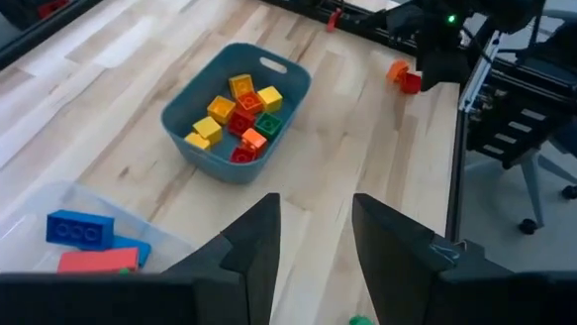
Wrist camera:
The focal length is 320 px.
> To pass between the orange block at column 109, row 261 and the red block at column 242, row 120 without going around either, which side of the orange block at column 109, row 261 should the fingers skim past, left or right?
Right.
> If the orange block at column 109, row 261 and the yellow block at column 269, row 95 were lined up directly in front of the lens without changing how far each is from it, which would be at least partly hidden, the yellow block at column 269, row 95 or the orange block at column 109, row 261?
The yellow block.
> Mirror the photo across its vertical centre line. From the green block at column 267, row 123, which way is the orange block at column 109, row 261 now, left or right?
Right.
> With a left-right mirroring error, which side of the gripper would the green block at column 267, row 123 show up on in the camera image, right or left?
Right.
